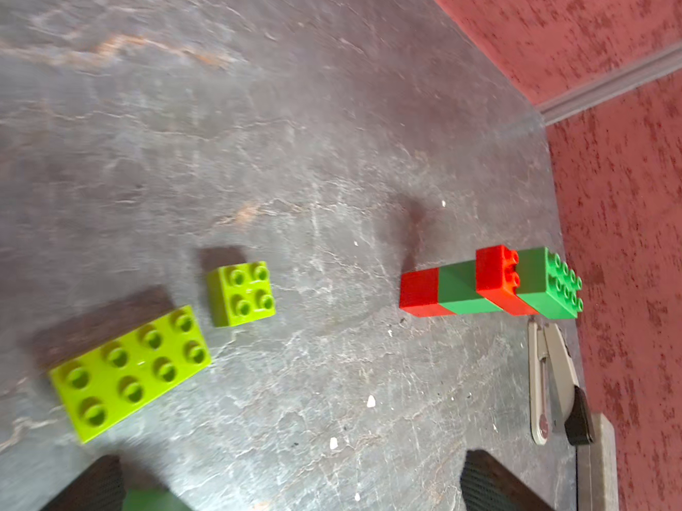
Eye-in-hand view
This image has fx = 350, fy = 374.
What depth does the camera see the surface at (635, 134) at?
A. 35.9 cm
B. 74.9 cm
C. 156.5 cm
B
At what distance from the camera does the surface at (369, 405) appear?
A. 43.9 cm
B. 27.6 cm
B
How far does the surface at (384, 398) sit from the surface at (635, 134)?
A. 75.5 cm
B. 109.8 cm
A
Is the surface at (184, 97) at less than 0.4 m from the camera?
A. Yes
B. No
A
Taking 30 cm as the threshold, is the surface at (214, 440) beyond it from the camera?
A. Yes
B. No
B
